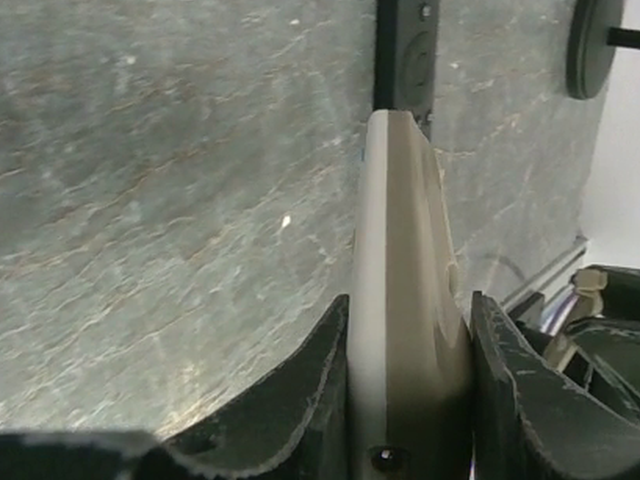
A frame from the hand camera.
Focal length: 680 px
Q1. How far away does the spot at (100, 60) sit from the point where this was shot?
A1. I'd say 7.0 inches.

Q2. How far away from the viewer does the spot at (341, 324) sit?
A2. That's 4.9 inches.

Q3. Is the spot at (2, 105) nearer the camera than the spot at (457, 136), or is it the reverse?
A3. The spot at (2, 105) is nearer.

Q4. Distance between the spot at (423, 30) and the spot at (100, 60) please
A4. The distance is about 6.0 inches.

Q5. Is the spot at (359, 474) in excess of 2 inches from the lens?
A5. yes

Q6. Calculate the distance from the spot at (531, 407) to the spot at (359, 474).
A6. Straight line: 1.3 inches.

